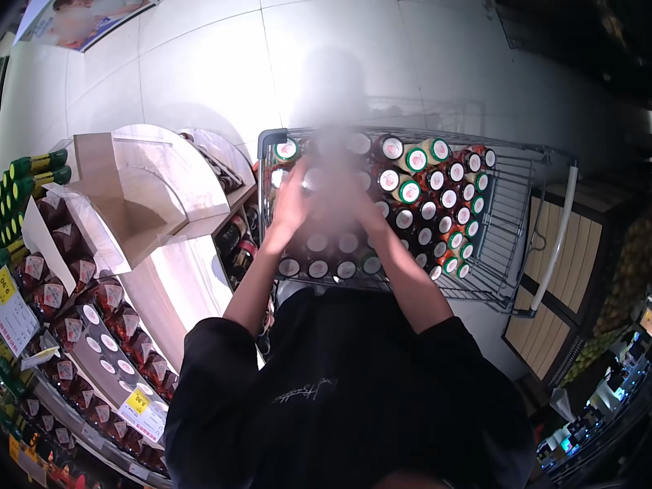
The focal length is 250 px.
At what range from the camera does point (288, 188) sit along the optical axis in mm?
449

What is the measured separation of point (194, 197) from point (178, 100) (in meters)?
0.918

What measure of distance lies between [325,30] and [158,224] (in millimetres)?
1298

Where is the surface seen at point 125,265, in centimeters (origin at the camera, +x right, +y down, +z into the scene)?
(-41.9, 4.7, 39.9)

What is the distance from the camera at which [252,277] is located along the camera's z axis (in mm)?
407

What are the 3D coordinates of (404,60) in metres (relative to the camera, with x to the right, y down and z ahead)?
(0.456, -1.072, 1.122)

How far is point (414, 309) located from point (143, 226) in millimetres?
869

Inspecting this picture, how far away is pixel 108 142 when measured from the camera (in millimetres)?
565

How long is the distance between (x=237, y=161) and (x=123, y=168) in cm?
64.0

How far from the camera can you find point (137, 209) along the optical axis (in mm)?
695

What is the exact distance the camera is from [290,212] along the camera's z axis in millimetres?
448

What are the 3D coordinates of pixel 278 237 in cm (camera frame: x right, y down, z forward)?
(-8.2, -1.2, 43.2)

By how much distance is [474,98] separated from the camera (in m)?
1.210

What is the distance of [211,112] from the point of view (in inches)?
45.77

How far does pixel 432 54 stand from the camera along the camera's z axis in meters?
1.091

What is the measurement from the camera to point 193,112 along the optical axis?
3.764 feet

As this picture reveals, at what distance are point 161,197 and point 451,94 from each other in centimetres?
161.5

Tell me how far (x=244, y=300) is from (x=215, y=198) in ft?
1.447
